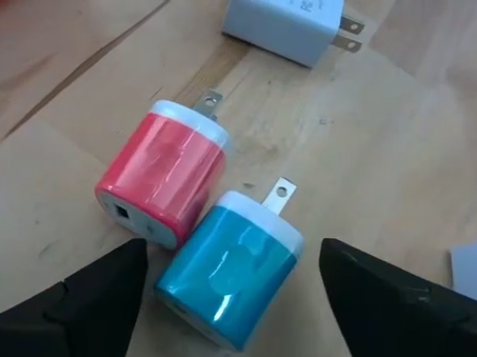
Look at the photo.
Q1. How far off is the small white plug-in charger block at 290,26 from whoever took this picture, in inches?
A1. 5.6 in

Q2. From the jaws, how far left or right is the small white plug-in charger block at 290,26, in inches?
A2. 1.0 in to the right

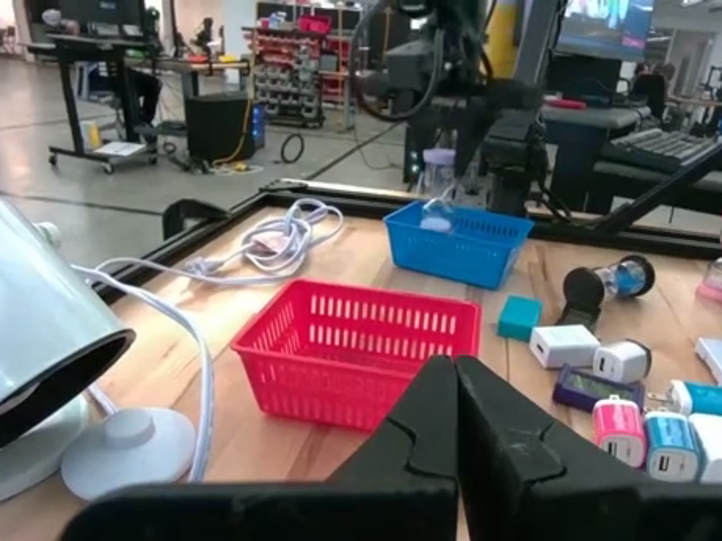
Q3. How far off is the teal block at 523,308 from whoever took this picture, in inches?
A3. 19.2 in

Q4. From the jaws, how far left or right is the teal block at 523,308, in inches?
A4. 3.8 in to the right

